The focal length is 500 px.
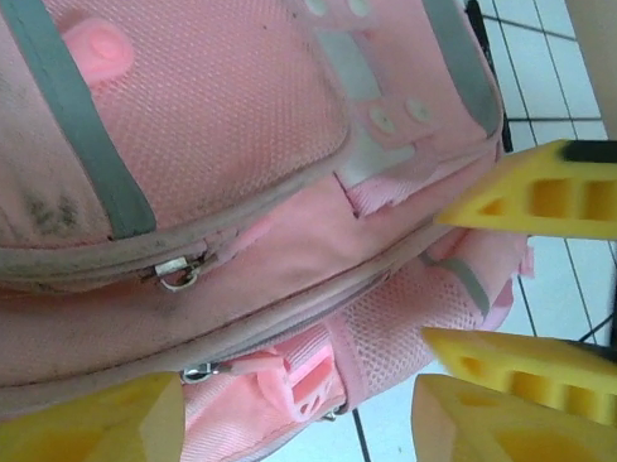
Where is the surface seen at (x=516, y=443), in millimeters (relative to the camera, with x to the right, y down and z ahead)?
(30, 30, 73)

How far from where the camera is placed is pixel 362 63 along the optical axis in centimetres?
22.6

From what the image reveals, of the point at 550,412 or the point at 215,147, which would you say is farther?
the point at 215,147

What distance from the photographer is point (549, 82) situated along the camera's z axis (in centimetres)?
52.0

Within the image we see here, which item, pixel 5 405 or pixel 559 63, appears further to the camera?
pixel 559 63

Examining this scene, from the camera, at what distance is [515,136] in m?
0.443

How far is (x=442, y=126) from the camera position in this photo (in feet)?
0.818

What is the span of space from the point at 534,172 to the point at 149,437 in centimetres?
11.6

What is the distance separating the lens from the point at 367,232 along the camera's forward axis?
7.31 inches

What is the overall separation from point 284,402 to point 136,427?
105 millimetres

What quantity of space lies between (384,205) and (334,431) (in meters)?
0.121

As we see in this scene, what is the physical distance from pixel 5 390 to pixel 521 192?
135 millimetres

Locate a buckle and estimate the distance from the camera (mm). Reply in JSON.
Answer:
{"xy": [311, 384], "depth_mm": 175}

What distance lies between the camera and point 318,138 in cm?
15.5

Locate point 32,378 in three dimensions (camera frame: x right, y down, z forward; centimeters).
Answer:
(-5.9, 3.1, 10.5)

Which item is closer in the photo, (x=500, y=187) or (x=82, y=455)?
(x=82, y=455)

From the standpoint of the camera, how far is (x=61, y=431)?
7.1cm

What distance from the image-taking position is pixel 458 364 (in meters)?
0.144
